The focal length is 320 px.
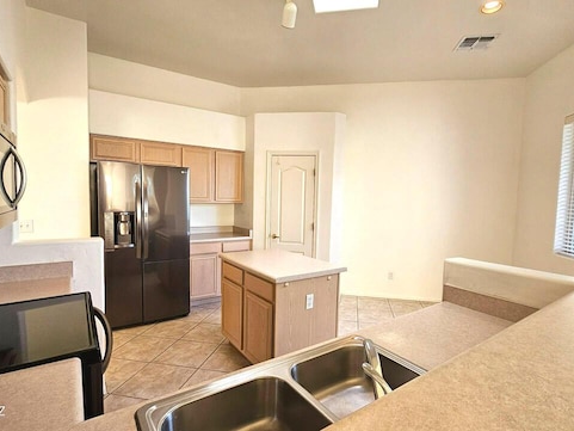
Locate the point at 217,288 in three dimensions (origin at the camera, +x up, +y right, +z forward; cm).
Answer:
(-91, -86, 397)

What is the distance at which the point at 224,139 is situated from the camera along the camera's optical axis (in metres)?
4.25

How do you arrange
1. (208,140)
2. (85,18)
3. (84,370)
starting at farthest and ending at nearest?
(208,140) > (85,18) > (84,370)

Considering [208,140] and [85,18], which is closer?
[85,18]

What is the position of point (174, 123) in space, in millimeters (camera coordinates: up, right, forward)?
(1119, -1358, 3887)

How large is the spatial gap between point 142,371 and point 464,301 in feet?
7.77

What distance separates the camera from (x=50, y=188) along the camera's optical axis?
2804mm

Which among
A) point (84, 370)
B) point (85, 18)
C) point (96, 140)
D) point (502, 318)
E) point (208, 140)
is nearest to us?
point (84, 370)

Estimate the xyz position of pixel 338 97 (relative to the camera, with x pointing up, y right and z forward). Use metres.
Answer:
(1.63, 0.72, 4.33)

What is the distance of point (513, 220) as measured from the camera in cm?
384

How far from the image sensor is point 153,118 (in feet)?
12.3

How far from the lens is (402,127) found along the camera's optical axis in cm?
418

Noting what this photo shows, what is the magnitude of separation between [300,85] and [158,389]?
3.88 meters

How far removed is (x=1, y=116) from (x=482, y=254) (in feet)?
15.9

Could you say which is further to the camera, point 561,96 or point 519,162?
point 519,162

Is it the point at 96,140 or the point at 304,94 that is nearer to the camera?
the point at 96,140

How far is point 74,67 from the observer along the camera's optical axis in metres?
2.83

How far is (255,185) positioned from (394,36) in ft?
7.59

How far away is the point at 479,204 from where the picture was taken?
13.1 feet

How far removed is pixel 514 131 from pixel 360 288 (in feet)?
9.11

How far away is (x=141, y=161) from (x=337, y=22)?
2.55m

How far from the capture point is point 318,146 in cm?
410

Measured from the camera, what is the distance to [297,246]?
423 centimetres
